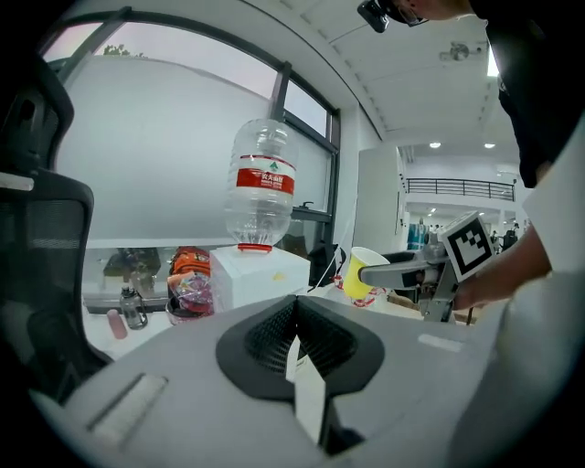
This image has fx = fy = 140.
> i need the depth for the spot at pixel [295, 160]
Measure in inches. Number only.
17.7
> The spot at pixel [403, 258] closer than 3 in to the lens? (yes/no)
No.
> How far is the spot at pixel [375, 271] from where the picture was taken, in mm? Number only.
164
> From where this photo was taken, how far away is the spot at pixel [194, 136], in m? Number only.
0.601
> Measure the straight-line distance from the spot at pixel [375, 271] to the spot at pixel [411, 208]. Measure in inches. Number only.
267.6
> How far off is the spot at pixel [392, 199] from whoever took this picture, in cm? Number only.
108.0
